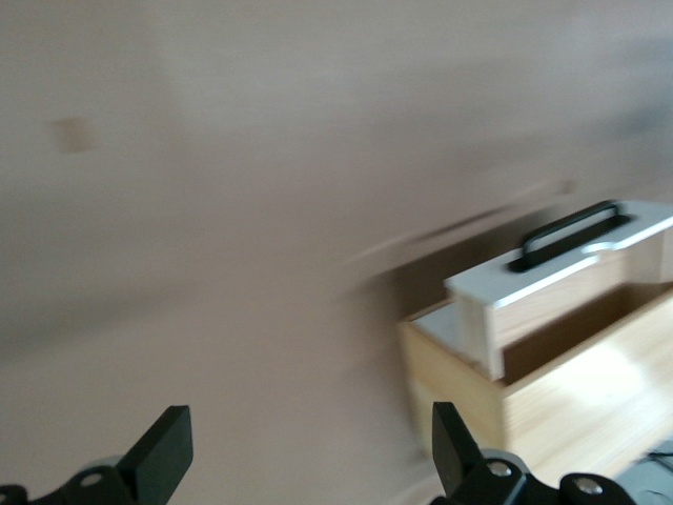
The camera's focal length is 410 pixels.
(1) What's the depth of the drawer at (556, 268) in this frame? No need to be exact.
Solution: approximately 441 millimetres
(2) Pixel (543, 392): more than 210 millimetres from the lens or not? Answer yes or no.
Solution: yes
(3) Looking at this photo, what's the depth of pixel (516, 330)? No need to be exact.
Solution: approximately 515 millimetres
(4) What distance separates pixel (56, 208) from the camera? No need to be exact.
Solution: approximately 387 millimetres
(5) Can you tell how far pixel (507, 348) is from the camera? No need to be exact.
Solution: approximately 512 millimetres
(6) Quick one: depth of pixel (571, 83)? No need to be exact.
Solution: approximately 613 millimetres
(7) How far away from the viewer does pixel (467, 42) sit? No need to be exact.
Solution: approximately 522 millimetres
